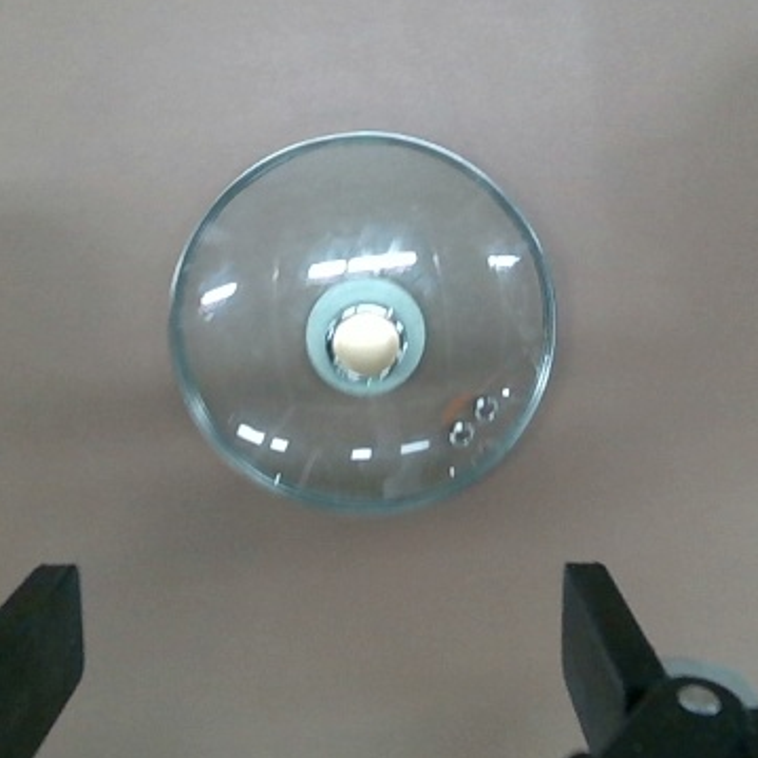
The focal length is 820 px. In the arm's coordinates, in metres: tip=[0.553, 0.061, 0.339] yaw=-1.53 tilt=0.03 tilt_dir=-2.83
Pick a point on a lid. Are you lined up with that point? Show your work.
Lid: pixel (362, 332)
Going straight down, the gripper lands at: (354, 323)
Gap right in the image ~ 0.005 m
Gap up in the image ~ -0.004 m
Image right, in the arm's axes = (cos(yaw), sin(yaw)) = (cos(-1.53), sin(-1.53)) = (0.041, -0.999)
Image up, in the arm's axes = (-sin(yaw), cos(yaw)) = (0.999, 0.041)
Move = gap right * image right + gap up * image up = 0.005 * (0.041, -0.999) + (-0.004) * (0.999, 0.041) = (-0.004, -0.005) m
Goal = tip + move = (0.553, 0.061) + (-0.004, -0.005) = (0.549, 0.056) m
Length of the move = sqrt((-0.004)**2 + (-0.005)**2) = 0.006 m
Lined up (within 0.02 m)? 0.006 < 0.02, so yes
